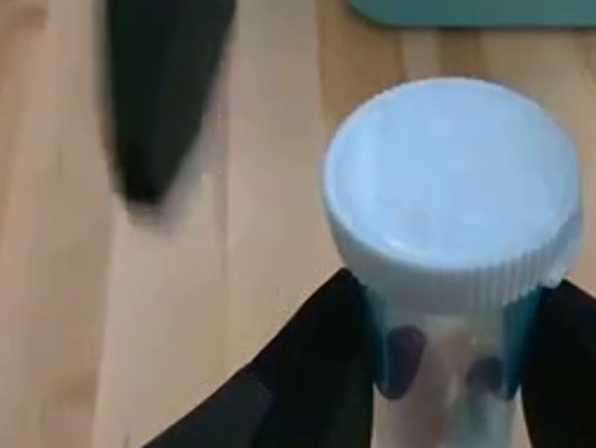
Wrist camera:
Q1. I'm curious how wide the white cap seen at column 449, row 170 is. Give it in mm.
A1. 25 mm

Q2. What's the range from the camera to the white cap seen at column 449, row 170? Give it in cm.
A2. 7.7 cm

